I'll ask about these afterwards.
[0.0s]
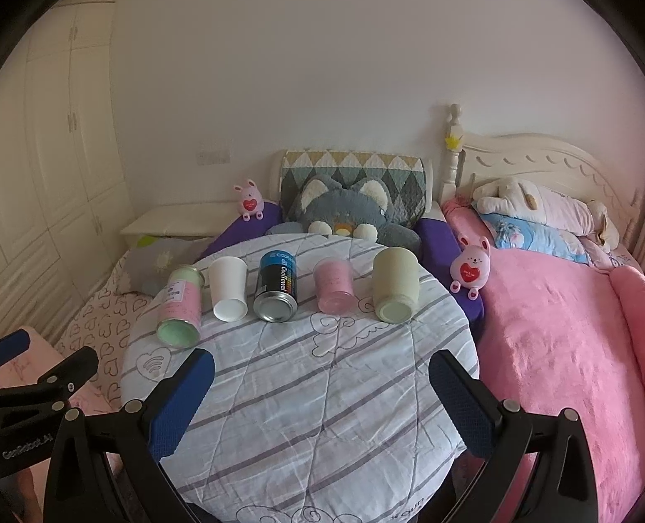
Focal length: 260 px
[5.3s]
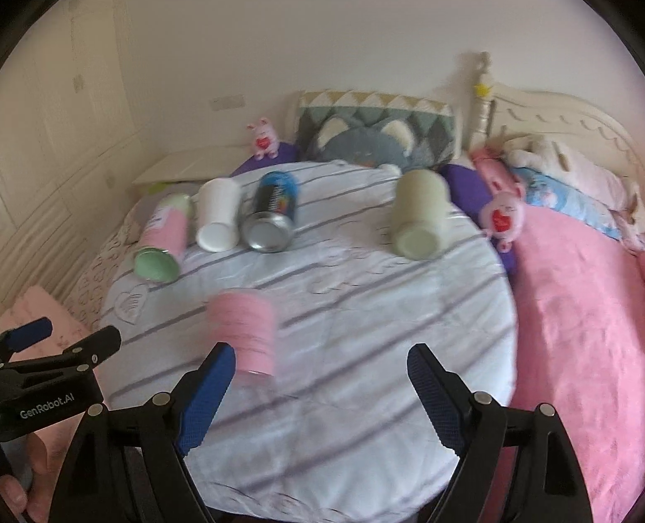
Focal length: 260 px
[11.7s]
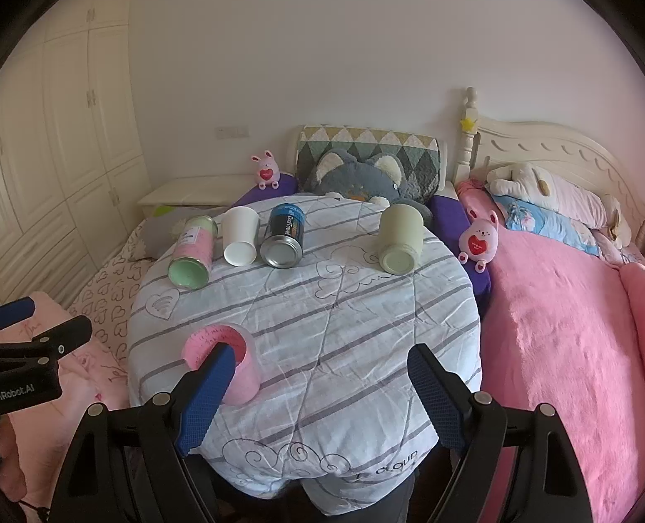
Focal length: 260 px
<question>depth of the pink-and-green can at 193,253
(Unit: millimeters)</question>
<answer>330</answer>
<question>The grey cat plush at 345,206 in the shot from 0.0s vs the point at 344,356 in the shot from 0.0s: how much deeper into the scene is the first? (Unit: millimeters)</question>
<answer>665</answer>
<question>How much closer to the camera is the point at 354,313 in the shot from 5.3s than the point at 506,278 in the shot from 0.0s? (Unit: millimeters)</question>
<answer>425</answer>
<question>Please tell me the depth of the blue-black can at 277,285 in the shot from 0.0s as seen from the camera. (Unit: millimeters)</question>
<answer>347</answer>
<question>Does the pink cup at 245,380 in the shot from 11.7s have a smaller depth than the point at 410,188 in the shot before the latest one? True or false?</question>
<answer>true</answer>
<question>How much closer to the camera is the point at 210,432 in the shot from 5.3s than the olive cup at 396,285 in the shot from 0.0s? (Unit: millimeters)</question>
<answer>187</answer>
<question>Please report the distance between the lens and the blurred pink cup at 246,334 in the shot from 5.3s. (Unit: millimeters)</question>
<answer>173</answer>
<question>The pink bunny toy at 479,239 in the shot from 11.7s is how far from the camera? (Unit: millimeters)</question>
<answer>581</answer>
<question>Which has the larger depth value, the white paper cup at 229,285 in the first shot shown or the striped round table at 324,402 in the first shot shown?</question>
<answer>white paper cup</answer>
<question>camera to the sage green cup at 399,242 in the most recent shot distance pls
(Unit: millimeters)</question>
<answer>347</answer>
